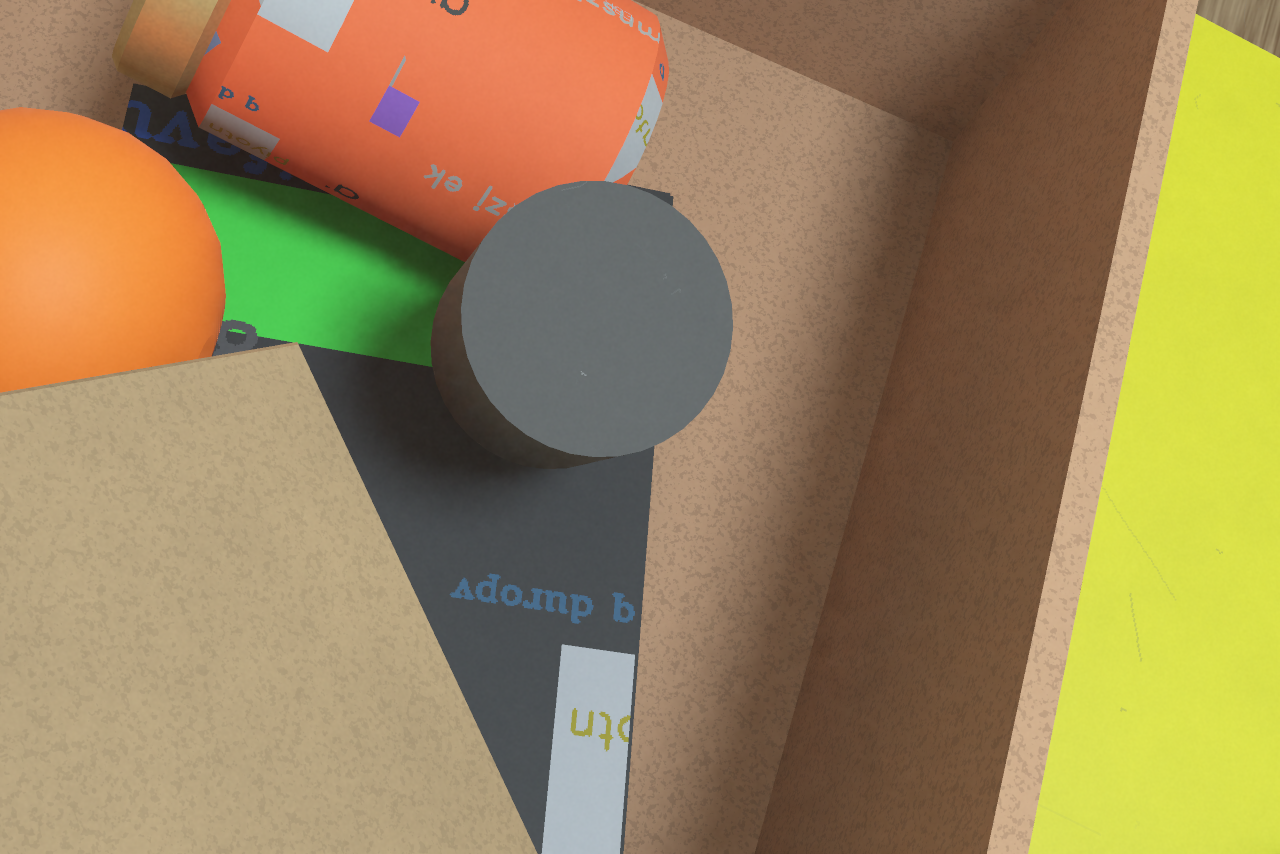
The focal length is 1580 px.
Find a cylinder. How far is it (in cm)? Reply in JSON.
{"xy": [582, 327], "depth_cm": 26.6}
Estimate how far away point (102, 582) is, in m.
0.217
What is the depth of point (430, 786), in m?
0.243
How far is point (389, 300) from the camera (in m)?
0.347
